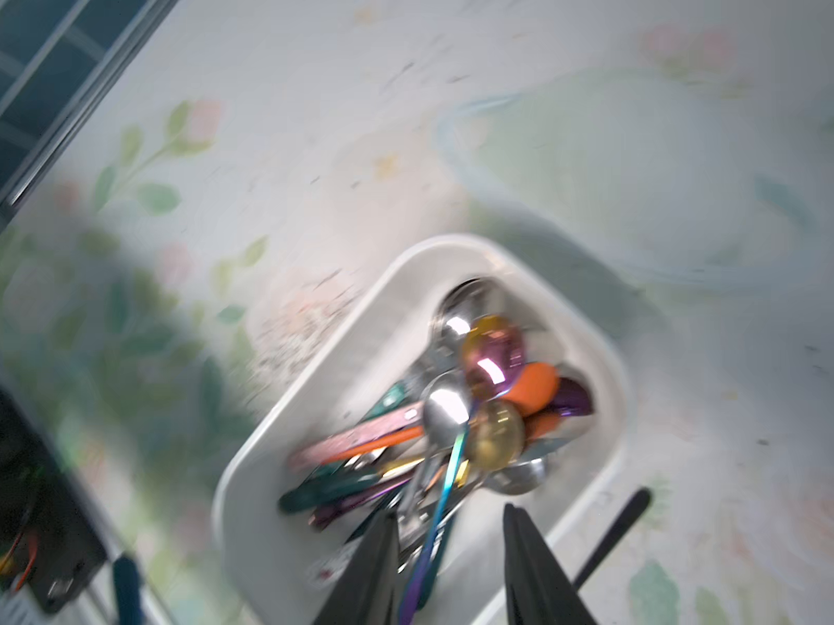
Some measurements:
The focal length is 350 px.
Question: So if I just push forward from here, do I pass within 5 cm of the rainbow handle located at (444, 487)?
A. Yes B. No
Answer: B. No

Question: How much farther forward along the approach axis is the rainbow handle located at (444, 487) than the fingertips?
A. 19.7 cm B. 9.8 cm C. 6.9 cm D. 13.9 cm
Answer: B. 9.8 cm

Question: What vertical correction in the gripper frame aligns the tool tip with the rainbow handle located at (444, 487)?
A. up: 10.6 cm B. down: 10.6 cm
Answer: B. down: 10.6 cm

